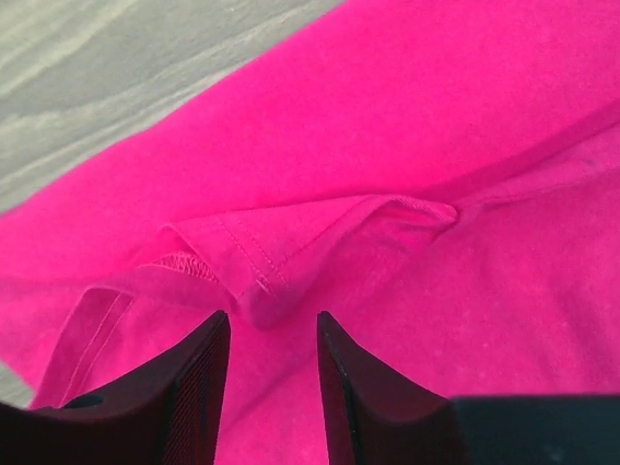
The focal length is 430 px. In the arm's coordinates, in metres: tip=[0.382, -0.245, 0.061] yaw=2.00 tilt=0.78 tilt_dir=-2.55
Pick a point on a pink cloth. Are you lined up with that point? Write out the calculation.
Pink cloth: at (414, 172)
Spot straight below the gripper: (281, 304)
Gap right in the image ≈ 0.051 m
Gap up in the image ≈ 0.052 m
Image right, in the arm's axes = (cos(yaw), sin(yaw)) = (cos(2.00), sin(2.00)) = (-0.416, 0.909)
Image up, in the arm's axes = (-sin(yaw), cos(yaw)) = (-0.909, -0.416)
Move = gap right × image right + gap up × image up = 0.051 × (-0.416, 0.909) + 0.052 × (-0.909, -0.416) = (-0.068, 0.025) m
New position = tip + move = (0.382, -0.245) + (-0.068, 0.025) = (0.314, -0.220) m
Distance to move = √((-0.068)² + 0.025²) = 0.072 m
Lined up (within 0.02 m)? 0.072 ≥ 0.02, so no
